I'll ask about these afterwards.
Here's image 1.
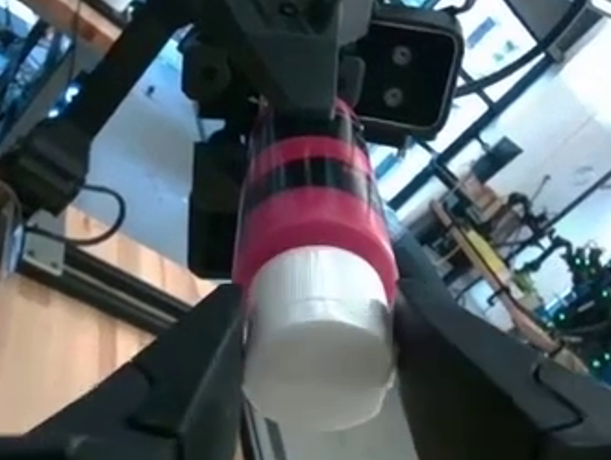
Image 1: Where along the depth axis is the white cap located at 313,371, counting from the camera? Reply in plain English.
The camera sees the white cap located at 313,371 at a depth of 10.0 cm.
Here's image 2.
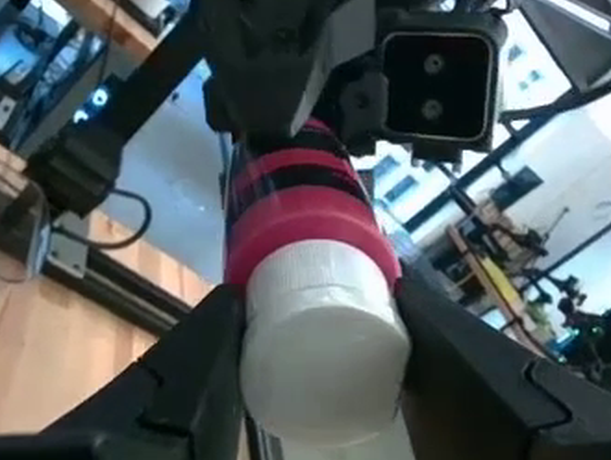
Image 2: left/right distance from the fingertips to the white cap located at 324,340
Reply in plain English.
Laterally, the white cap located at 324,340 lies away from the gripper tips by 0.3 cm left.
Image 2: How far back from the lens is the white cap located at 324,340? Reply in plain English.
The estimated depth of the white cap located at 324,340 from the camera is 8.8 cm.
